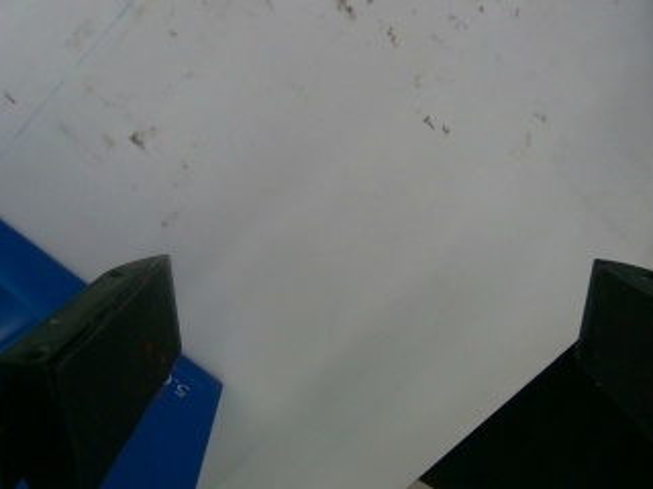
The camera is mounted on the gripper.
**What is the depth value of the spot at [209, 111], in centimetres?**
23.8cm

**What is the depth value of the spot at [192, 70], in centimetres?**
23.1cm

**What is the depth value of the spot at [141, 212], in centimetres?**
24.7cm

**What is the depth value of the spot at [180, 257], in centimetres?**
25.7cm

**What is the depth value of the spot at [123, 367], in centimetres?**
7.3cm

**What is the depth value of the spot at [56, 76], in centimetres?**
22.5cm

